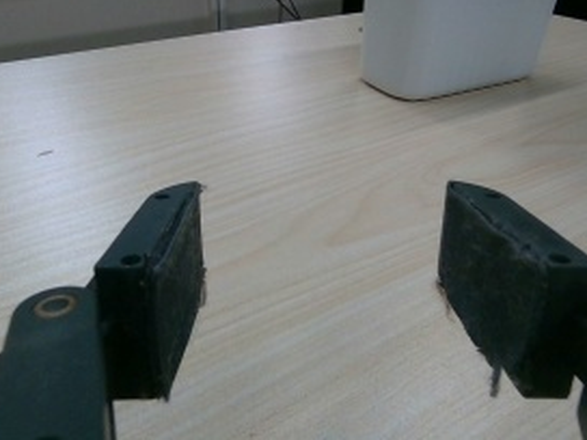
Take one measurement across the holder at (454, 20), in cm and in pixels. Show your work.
Actual span ≈ 14.2 cm
Edges: (363, 11), (551, 11)
Span in pixels = 551 − 363 = 188 px
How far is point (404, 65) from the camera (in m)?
0.323
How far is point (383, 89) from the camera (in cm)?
34.7
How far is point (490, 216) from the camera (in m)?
0.086
